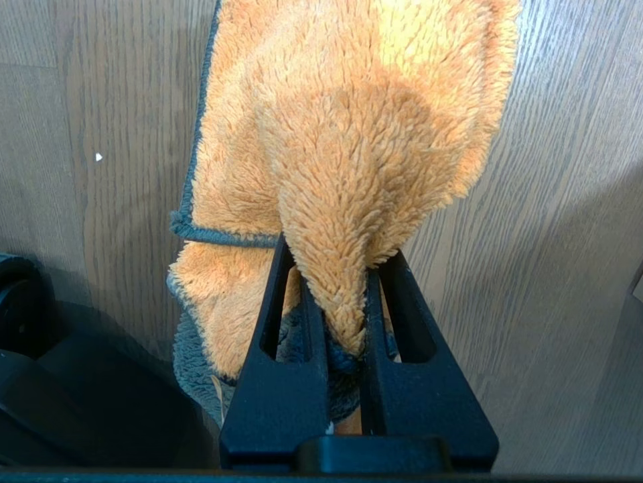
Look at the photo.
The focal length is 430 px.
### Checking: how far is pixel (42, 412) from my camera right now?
Its depth is about 0.304 metres.

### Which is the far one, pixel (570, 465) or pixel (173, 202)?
I'd go with pixel (570, 465).

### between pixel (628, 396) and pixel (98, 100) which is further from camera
The more distant is pixel (628, 396).

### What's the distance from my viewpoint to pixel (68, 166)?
About 0.427 metres.

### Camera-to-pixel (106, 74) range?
Its depth is about 0.393 metres.

